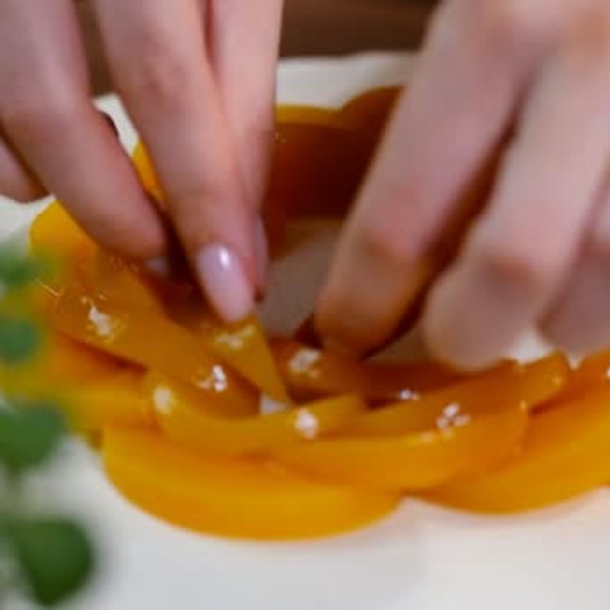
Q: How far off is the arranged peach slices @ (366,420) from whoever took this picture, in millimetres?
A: 412
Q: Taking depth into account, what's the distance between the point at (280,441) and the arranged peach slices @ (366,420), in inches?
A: 0.7
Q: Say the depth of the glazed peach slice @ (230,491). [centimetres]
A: 40.8
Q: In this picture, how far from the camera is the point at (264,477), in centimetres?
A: 41.2
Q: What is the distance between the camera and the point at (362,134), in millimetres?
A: 467
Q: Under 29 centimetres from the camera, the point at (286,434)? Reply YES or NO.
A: NO
